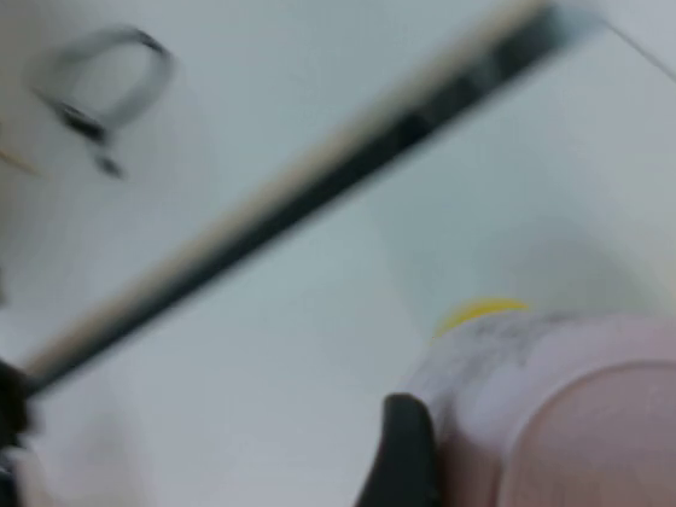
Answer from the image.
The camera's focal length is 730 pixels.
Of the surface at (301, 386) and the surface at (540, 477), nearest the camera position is the surface at (540, 477).
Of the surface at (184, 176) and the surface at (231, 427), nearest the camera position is the surface at (231, 427).
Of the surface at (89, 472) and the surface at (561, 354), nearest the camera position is the surface at (561, 354).
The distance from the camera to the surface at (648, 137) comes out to 57cm.
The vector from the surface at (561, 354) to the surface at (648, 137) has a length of 50cm.
